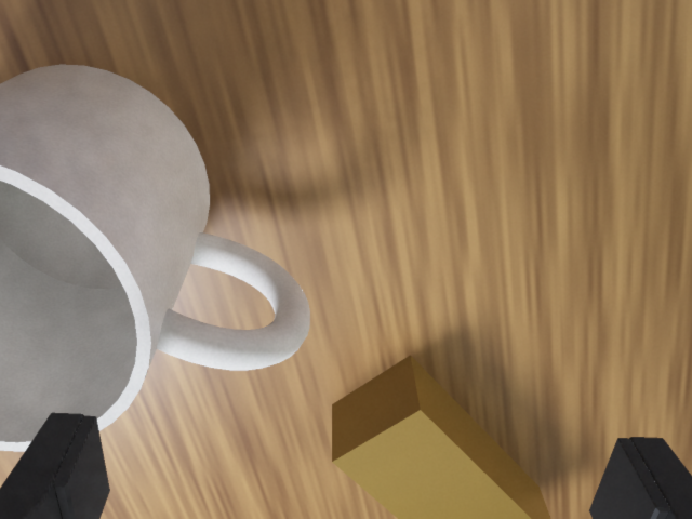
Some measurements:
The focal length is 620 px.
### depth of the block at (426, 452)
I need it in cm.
21.3 cm

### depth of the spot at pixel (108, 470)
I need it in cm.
25.6 cm

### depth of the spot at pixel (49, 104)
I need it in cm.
14.2 cm

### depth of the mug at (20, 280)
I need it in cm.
19.4 cm

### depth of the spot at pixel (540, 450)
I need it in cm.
25.3 cm

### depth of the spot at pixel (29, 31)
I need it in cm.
17.0 cm

